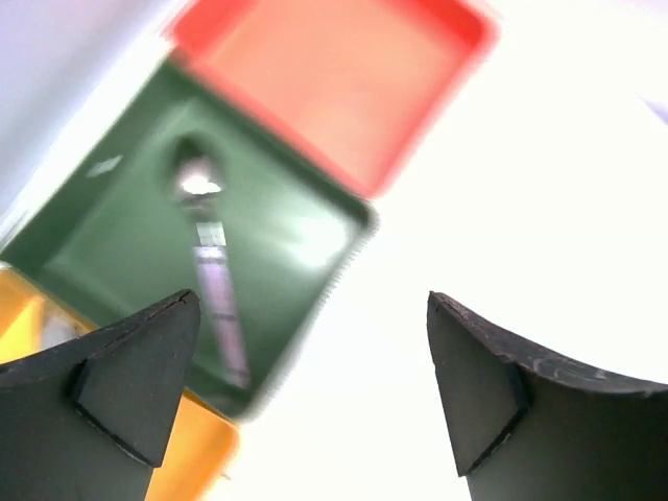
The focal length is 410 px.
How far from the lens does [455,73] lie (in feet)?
1.24

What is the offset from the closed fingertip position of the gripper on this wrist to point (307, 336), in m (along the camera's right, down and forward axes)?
(-0.011, 0.053, 0.201)

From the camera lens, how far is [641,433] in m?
0.05

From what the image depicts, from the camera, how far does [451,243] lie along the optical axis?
37.2cm

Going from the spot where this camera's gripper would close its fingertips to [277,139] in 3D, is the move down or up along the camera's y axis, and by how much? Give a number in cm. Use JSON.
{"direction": "up", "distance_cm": 10.0}

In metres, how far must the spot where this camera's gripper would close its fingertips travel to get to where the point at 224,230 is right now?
0.21

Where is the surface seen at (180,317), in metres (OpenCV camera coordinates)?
(-0.047, 0.020, 0.130)

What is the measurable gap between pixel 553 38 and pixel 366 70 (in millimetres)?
189

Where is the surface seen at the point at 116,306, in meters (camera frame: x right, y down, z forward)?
(-0.169, 0.042, 0.328)

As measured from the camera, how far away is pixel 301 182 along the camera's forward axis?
0.35 m

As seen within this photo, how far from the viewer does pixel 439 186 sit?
0.37m

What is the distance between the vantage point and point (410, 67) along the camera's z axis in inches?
14.67

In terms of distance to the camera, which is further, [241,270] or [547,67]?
[547,67]

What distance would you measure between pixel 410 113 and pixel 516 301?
19.8cm

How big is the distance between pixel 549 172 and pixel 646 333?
0.606 feet

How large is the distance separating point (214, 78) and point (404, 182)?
18.7cm

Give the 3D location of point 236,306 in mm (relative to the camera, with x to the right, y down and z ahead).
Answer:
(-75, 43, 341)

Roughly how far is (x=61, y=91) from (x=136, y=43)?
0.08 m

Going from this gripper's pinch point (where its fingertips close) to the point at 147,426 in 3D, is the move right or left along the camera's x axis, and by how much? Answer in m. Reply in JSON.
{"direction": "left", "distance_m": 0.042}

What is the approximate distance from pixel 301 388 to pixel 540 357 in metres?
0.29

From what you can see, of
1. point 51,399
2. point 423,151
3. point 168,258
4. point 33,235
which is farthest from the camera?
point 423,151

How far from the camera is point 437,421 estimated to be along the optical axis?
36.2cm

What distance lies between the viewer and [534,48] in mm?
393

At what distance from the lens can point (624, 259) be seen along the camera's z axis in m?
0.40

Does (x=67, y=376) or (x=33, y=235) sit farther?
(x=33, y=235)

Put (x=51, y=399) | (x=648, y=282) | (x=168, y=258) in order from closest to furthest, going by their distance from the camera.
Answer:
(x=51, y=399), (x=168, y=258), (x=648, y=282)

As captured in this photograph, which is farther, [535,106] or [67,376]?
[535,106]
